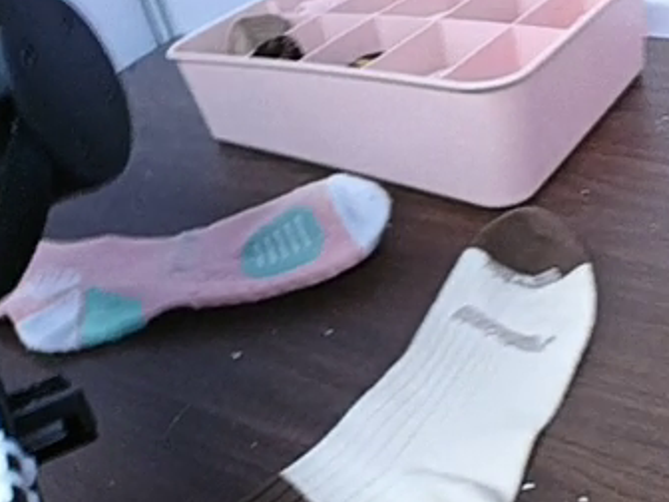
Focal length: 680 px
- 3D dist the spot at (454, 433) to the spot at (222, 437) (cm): 10
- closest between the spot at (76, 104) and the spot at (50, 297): spot at (76, 104)
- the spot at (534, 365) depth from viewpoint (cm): 27
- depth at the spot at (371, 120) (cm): 39
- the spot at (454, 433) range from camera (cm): 26
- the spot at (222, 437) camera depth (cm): 29
